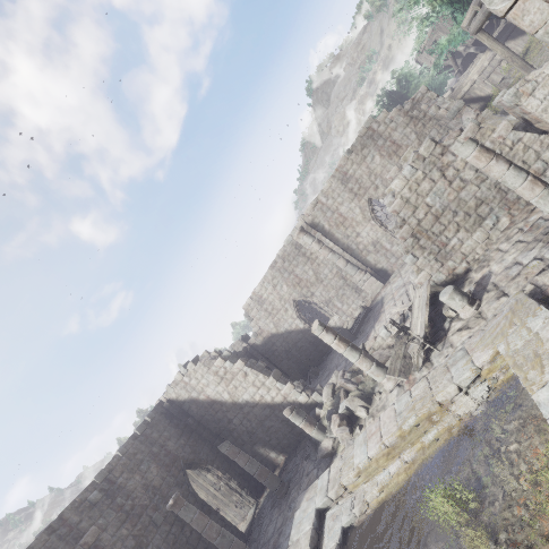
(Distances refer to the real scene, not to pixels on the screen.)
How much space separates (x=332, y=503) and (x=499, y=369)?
20.2ft

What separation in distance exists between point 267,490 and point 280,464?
4.42 ft

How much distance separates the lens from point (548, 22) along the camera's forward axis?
7523 mm

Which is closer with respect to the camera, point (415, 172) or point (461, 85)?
point (415, 172)

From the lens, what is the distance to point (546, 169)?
41.8ft

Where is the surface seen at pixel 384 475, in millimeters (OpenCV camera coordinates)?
(3005, 5583, 9926)

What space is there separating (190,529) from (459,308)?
13302mm

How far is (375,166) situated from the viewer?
2281cm

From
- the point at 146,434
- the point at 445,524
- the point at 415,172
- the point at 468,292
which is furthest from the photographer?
the point at 146,434

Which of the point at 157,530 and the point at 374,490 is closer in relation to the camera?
the point at 374,490

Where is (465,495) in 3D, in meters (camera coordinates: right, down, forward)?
(3.61, 4.21, 6.93)

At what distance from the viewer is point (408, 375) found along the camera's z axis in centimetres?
1197

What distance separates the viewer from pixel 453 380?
9130mm

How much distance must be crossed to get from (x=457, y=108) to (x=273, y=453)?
19.0 m

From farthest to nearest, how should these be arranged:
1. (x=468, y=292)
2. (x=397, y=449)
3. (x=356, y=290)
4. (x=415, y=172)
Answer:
(x=356, y=290)
(x=415, y=172)
(x=468, y=292)
(x=397, y=449)

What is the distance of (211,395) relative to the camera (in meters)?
17.9

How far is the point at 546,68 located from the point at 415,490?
41.5 feet

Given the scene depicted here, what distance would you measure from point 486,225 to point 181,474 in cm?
1611

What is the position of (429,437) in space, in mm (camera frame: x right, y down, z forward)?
(3939, 4197, 9359)

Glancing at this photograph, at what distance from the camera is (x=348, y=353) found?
1263 centimetres

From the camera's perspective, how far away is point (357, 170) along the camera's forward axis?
75.7 ft

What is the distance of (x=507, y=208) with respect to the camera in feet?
43.4

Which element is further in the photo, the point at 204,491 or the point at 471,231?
the point at 204,491
